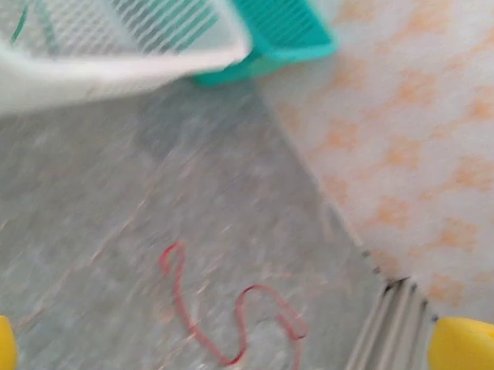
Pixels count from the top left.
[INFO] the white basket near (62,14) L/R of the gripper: Left.
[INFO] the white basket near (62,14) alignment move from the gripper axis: 14.9cm left, 4.5cm up.
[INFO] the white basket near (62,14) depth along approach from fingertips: 34.3cm.
